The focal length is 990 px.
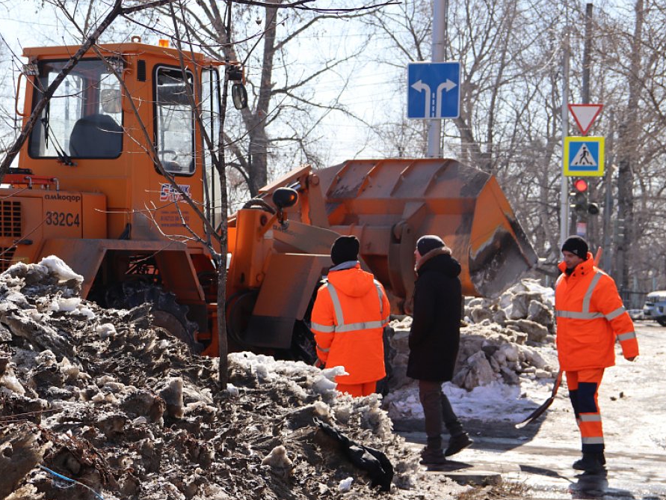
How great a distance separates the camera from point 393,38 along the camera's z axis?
1215 inches

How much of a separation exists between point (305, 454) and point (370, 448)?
0.61m

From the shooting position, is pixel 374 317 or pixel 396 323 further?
pixel 396 323

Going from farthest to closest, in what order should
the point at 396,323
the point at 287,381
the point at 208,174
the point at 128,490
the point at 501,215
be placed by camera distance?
the point at 396,323 > the point at 501,215 > the point at 208,174 > the point at 287,381 > the point at 128,490

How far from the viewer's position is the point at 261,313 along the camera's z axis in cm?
951

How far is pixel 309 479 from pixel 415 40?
27.2 metres

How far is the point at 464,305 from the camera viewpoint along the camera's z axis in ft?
49.9

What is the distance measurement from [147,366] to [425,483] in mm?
2213

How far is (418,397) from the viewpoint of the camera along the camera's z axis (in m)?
10.3

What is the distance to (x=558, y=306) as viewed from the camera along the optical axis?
316 inches

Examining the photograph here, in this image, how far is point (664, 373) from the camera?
13.8m

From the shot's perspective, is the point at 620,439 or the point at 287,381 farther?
the point at 620,439

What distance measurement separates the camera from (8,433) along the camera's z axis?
3.36m

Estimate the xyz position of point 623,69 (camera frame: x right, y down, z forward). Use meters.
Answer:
(5.15, -3.19, 17.70)

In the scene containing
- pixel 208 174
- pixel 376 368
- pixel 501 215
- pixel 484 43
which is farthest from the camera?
pixel 484 43

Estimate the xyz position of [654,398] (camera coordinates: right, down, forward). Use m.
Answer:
(3.67, 1.70, 11.36)

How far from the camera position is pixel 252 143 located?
10945 mm

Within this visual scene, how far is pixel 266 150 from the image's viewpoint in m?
10.8

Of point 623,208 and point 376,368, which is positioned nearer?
point 376,368

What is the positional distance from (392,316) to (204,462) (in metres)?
9.43

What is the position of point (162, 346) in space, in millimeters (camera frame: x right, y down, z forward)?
(-942, 535, 5443)

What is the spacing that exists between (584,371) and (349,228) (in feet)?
14.2

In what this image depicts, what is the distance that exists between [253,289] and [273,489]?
5.19 meters
